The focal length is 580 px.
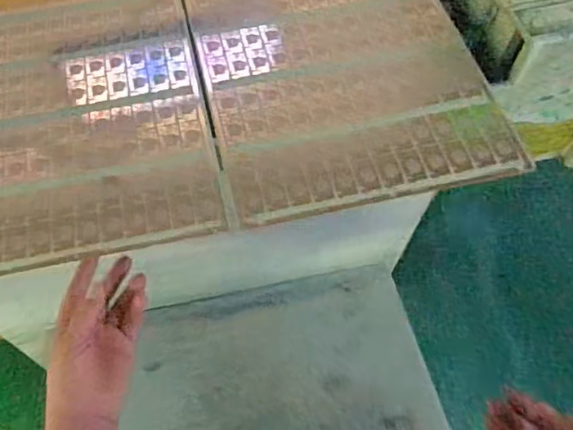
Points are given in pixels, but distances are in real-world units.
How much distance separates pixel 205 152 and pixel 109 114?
12.3cm

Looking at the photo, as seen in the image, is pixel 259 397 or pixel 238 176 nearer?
pixel 238 176

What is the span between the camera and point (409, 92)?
664 millimetres

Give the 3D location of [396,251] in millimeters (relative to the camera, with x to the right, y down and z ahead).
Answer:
(194, 60, 1106)

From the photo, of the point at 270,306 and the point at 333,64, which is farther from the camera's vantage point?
the point at 270,306

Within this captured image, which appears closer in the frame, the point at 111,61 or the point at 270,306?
the point at 111,61

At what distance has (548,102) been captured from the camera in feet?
2.411

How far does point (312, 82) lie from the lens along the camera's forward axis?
65.8 cm

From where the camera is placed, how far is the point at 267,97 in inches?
25.33

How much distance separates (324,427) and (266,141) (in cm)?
56.0

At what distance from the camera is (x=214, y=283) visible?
3.537 feet

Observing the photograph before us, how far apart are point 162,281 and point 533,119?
2.139 ft

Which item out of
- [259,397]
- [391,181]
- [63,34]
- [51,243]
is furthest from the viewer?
[259,397]

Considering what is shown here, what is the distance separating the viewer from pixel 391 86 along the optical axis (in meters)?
0.667

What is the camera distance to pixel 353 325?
3.516 ft

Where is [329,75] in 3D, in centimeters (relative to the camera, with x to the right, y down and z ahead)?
(4.9, -16.3, 66.7)

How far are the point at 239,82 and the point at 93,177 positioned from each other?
7.85 inches

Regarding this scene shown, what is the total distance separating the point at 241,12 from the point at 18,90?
0.292 metres

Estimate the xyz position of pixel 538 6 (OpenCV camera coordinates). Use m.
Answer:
(0.274, -0.231, 0.650)

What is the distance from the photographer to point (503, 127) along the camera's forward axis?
2.103ft

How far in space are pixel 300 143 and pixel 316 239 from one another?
493 millimetres

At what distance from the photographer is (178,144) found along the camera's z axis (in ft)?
2.009

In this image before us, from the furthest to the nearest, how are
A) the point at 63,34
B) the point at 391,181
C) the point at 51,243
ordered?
1. the point at 63,34
2. the point at 391,181
3. the point at 51,243
